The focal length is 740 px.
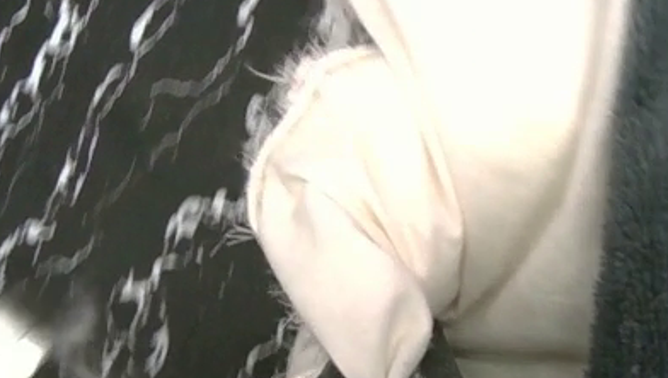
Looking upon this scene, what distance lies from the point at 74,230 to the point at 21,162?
63 millimetres

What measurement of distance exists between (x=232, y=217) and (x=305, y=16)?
120 millimetres

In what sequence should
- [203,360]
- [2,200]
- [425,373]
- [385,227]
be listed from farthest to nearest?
[2,200]
[203,360]
[385,227]
[425,373]

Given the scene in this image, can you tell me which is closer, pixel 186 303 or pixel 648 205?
pixel 648 205

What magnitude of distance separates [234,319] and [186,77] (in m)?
0.15

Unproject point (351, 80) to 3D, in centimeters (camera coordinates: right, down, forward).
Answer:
(0.4, -2.0, 14.0)

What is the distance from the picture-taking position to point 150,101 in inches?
18.17

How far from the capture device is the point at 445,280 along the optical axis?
132 millimetres

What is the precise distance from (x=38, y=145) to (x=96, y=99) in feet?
0.16

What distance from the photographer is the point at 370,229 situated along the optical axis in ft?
0.42

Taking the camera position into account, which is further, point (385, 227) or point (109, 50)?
point (109, 50)

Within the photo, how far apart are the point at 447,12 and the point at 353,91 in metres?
0.02

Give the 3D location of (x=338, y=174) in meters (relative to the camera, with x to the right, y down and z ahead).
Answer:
(0.001, -0.002, 0.132)

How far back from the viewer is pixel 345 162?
133mm

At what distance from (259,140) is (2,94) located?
19.1 cm

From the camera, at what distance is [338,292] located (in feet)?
0.39

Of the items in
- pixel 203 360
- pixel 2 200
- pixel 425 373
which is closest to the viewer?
pixel 425 373

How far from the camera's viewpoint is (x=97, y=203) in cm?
46.2

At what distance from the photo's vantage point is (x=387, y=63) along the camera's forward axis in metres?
0.14

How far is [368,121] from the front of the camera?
13.7 cm

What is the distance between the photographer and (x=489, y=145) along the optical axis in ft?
0.44

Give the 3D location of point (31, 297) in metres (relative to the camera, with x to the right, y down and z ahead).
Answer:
(-0.180, 0.066, 0.468)

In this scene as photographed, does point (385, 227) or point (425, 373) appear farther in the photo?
point (385, 227)
